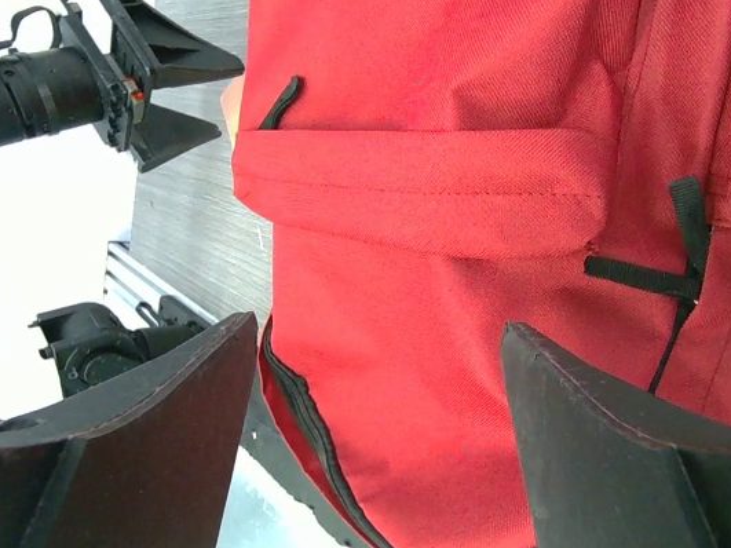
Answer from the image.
Q: Is the spot at (x=212, y=17) at a shallower depth than the spot at (x=664, y=198)?
A: No
Q: From the camera, how far is the spot at (x=112, y=120)? (in metres)
A: 0.413 metres
Q: Range to the spot at (x=242, y=489)? (in metres)
A: 0.532 metres
Q: Is the spot at (x=18, y=534) or the spot at (x=715, y=92) the nearer one?
A: The spot at (x=18, y=534)
